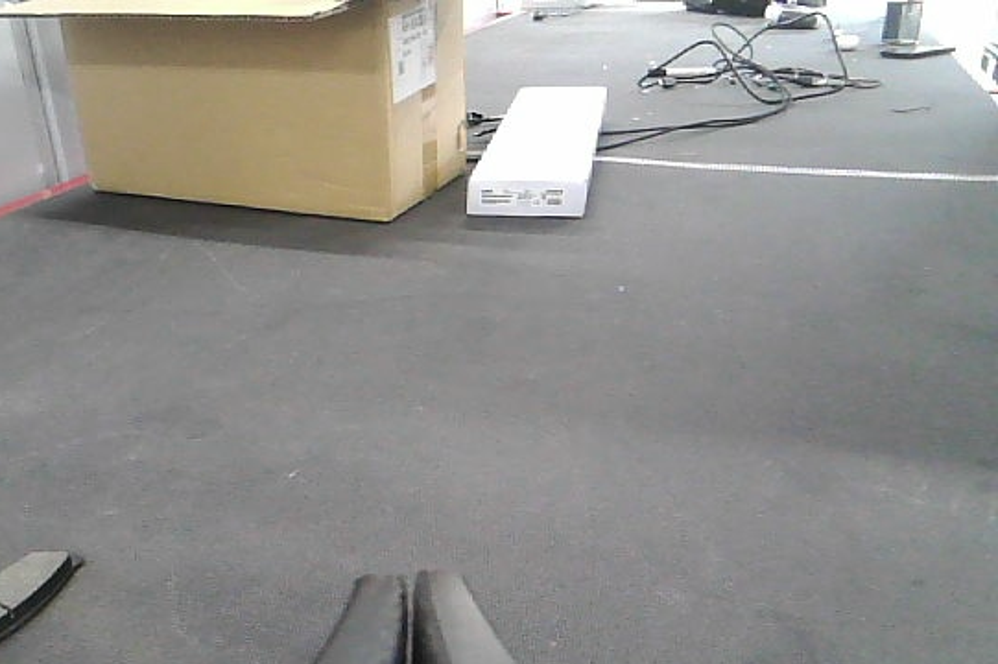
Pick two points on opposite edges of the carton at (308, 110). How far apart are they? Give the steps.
Physical size ≈ 49.3 cm
Edge pixels: (78, 110), (463, 110)
Size in pixels = 463 - 78 = 385 px
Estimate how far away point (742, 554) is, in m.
0.518
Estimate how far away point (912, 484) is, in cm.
57.1
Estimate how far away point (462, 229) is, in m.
1.049
